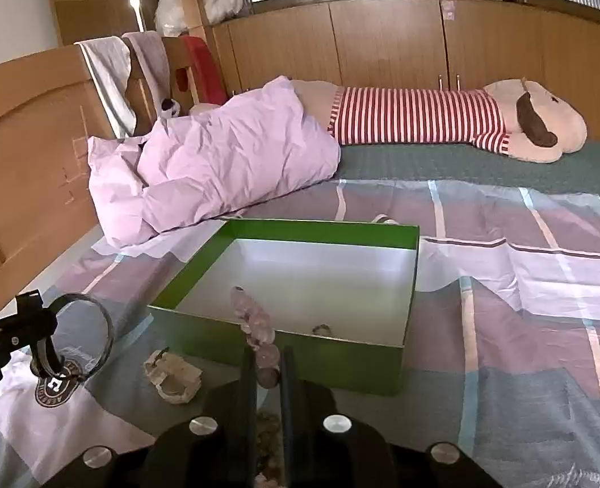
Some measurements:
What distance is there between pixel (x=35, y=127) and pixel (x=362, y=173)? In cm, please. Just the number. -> 72.5
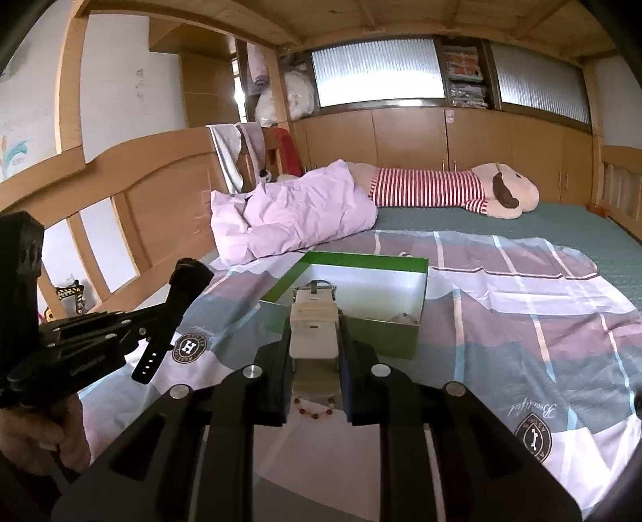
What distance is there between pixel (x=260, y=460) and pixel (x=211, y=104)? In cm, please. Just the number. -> 273.7
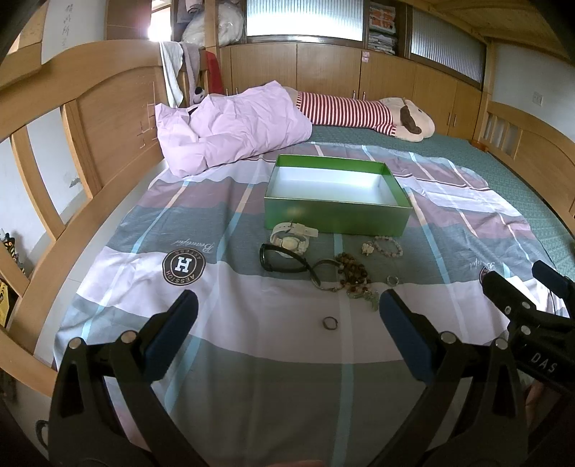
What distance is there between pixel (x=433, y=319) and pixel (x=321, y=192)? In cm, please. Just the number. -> 37.2
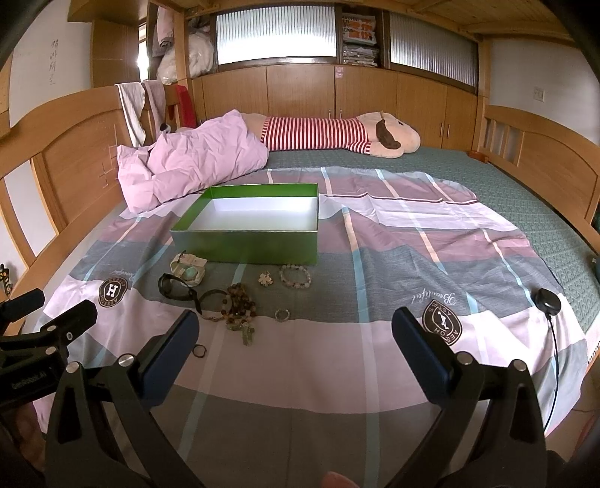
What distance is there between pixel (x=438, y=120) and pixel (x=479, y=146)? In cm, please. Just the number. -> 39.1
